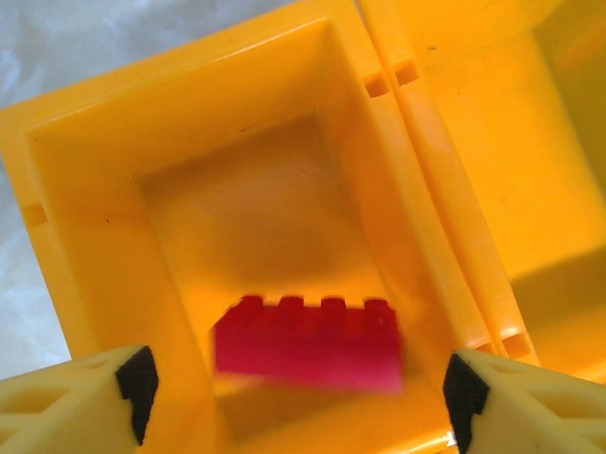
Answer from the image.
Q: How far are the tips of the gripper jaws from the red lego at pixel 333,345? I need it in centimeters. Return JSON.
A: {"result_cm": 2.9}
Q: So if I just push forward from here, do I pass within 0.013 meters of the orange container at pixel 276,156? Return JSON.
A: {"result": false}
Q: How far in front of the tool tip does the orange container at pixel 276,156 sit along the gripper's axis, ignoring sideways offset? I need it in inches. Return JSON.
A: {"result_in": 4.6}
